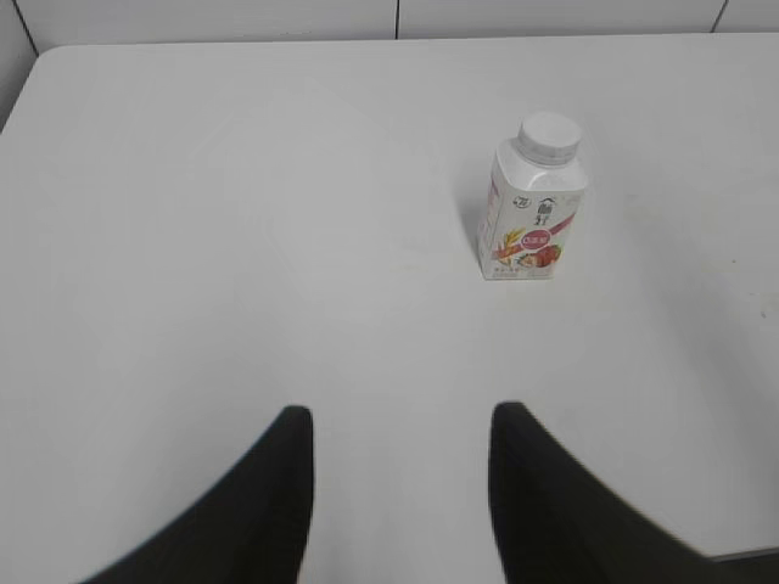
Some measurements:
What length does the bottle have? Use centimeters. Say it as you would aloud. thirteen centimetres
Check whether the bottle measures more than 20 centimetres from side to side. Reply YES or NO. NO
